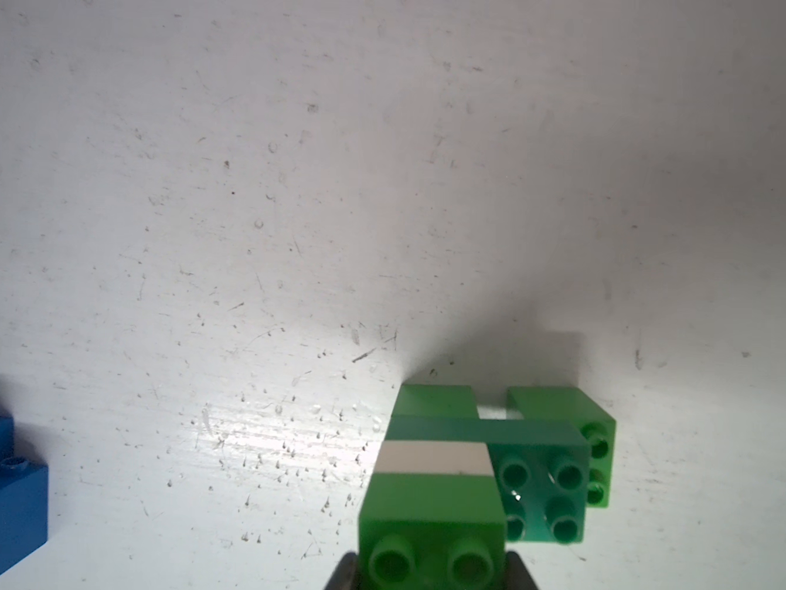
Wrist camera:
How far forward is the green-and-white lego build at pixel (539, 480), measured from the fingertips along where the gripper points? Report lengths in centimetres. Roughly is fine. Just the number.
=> 3
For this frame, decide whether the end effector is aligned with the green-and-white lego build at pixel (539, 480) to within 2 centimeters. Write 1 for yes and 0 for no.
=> 0
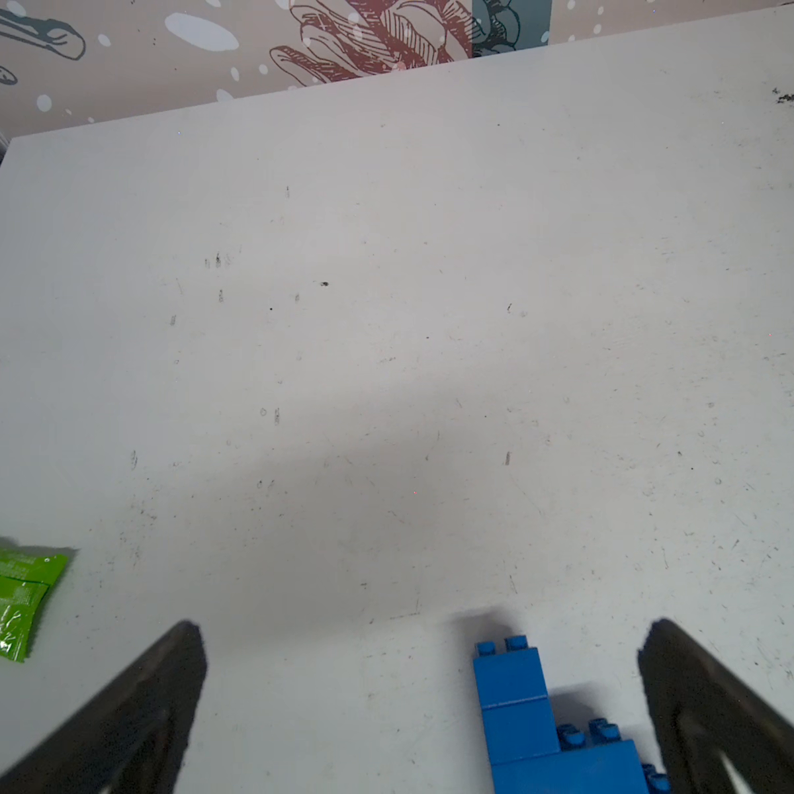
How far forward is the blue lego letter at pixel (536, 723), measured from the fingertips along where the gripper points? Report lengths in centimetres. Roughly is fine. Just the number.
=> 5
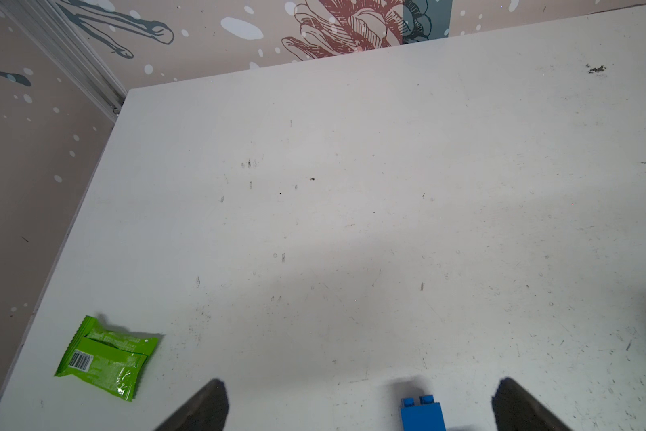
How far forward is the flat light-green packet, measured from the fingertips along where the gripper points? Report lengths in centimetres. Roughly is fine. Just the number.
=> 12
